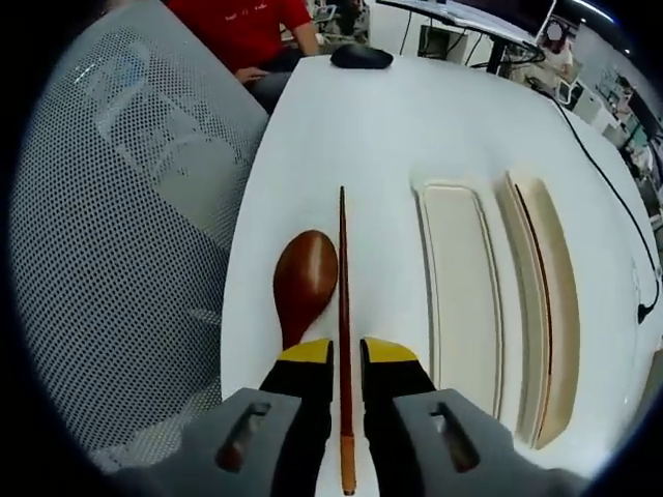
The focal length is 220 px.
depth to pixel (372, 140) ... 19.1 cm.
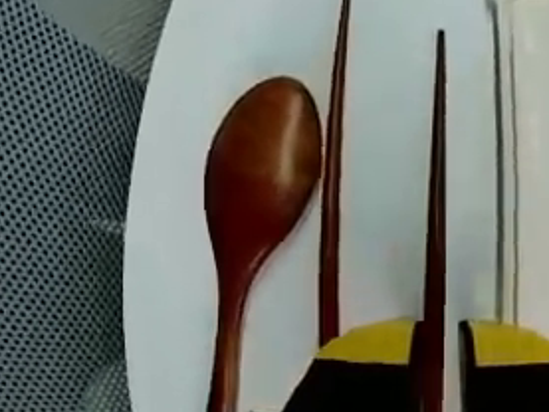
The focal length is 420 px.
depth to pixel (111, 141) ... 19.0 cm.
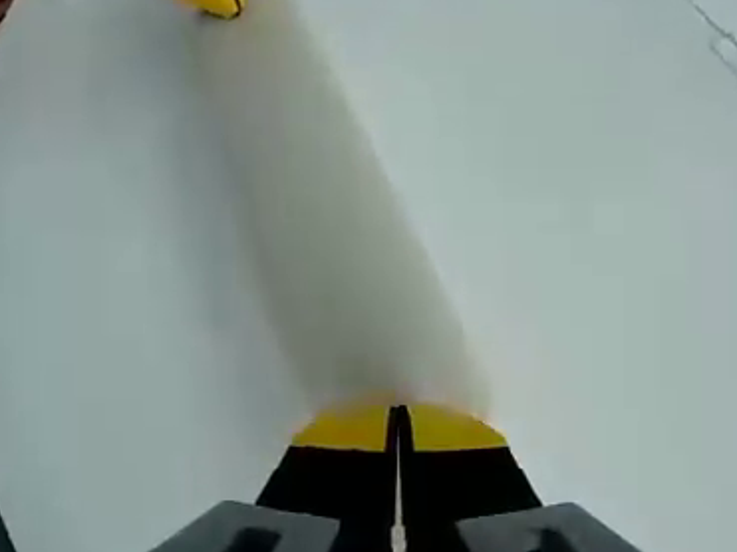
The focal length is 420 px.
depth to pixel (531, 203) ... 17.7 cm.
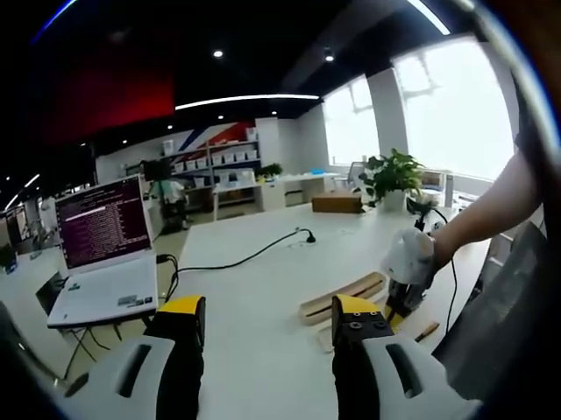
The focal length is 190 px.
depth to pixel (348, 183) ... 303.2 cm.
